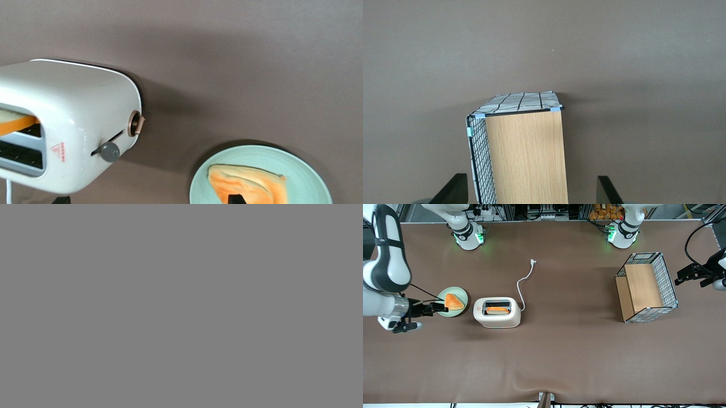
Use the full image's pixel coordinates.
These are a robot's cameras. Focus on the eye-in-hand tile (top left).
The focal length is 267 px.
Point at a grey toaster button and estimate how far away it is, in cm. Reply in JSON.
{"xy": [109, 151], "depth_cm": 29.0}
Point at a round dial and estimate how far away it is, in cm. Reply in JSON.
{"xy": [133, 124], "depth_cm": 38.7}
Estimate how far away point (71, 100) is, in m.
0.291
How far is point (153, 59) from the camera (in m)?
0.399
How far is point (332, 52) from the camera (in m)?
0.328
